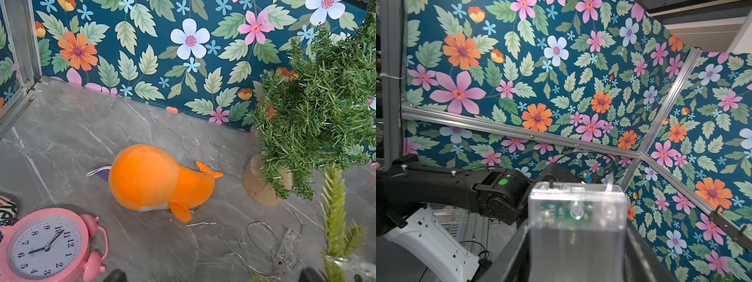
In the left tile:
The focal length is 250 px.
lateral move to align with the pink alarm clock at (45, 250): Left: 23.1cm.
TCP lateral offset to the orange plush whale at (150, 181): Left: 10.8cm.
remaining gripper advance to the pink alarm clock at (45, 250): 17.6cm.
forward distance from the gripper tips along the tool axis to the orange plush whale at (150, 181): 27.0cm.
